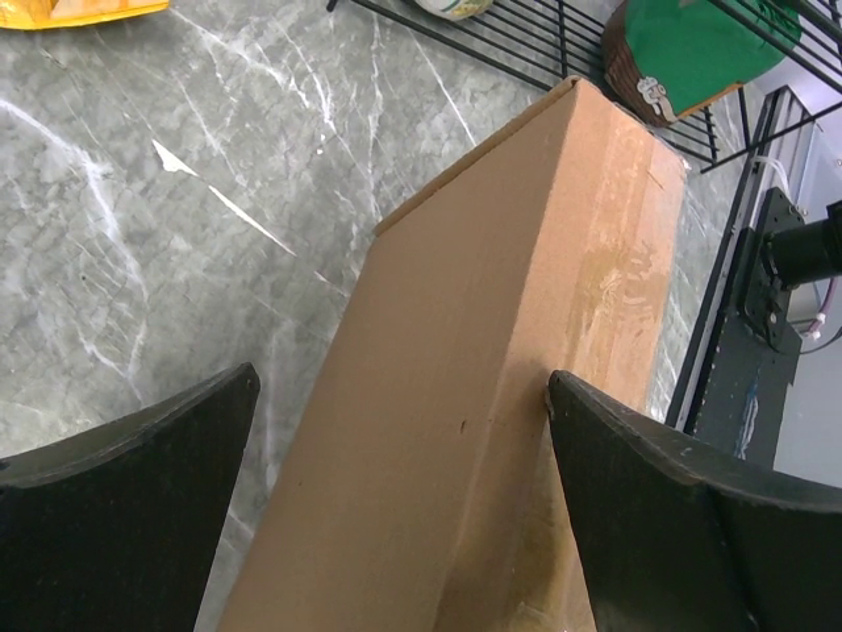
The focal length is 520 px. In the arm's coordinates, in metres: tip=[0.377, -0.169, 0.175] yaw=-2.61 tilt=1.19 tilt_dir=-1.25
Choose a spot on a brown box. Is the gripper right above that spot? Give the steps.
Brown box: at (411, 520)
Where the gripper would land: (277, 414)
Offset right in the image ≈ 0.009 m
Offset up in the image ≈ -0.039 m
Image right, in the arm's axes = (cos(yaw), sin(yaw)) = (cos(-2.61), sin(-2.61)) = (-0.862, -0.507)
Image up, in the arm's axes = (-sin(yaw), cos(yaw)) = (0.507, -0.862)
Move = offset right * image right + offset up * image up = 0.009 * (-0.862, -0.507) + (-0.039) * (0.507, -0.862) = (-0.028, 0.029) m
Goal = tip + move = (0.377, -0.169) + (-0.028, 0.029) = (0.349, -0.140) m
Distance to move = sqrt((-0.028)^2 + 0.029^2) = 0.040 m
Lined up (within 0.02 m)? 0.040 >= 0.02, so no
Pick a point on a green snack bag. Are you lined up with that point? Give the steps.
Green snack bag: at (676, 53)
Where the gripper would land: (277, 414)
Offset right in the image ≈ 0.290 m
Offset up in the image ≈ 0.308 m
Image right, in the arm's axes = (cos(yaw), sin(yaw)) = (cos(-2.61), sin(-2.61)) = (-0.862, -0.507)
Image up, in the arm's axes = (-sin(yaw), cos(yaw)) = (0.507, -0.862)
Move = offset right * image right + offset up * image up = 0.290 * (-0.862, -0.507) + 0.308 * (0.507, -0.862) = (-0.094, -0.413) m
Goal = tip + move = (0.377, -0.169) + (-0.094, -0.413) = (0.283, -0.582) m
Distance to move = sqrt((-0.094)^2 + (-0.413)^2) = 0.424 m
Lined up (within 0.02 m)? 0.424 >= 0.02, so no
